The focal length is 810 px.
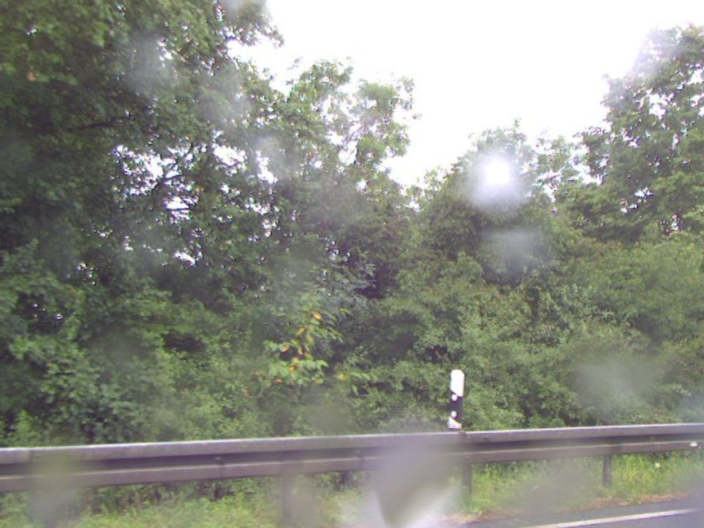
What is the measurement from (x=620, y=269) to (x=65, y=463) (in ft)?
35.0

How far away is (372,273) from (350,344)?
1846mm

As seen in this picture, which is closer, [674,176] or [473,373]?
[473,373]

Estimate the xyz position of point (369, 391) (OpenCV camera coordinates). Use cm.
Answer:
(22, 155, 1012)

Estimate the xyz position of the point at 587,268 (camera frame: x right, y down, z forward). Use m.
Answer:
(3.91, 0.09, 13.56)

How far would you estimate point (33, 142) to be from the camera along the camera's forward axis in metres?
10.6

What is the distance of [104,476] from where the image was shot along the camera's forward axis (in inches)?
232

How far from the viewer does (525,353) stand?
38.6 feet

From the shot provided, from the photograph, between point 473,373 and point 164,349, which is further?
point 473,373

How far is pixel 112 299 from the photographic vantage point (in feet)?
31.2

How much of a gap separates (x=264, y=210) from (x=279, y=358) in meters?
5.55

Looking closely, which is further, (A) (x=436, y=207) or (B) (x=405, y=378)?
(A) (x=436, y=207)

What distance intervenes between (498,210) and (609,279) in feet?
7.65

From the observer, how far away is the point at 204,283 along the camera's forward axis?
11.5 meters

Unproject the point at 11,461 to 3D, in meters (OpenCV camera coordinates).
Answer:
(-2.45, 1.36, 5.64)

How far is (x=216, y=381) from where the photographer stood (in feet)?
29.7

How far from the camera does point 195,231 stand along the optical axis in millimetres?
10881

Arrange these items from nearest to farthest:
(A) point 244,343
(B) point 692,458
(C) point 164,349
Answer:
(C) point 164,349 → (A) point 244,343 → (B) point 692,458

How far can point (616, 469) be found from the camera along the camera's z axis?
9.89 metres

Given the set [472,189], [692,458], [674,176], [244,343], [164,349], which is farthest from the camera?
[674,176]

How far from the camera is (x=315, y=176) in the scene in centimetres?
1210

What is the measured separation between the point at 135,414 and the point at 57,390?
845 mm

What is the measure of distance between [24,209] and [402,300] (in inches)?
190
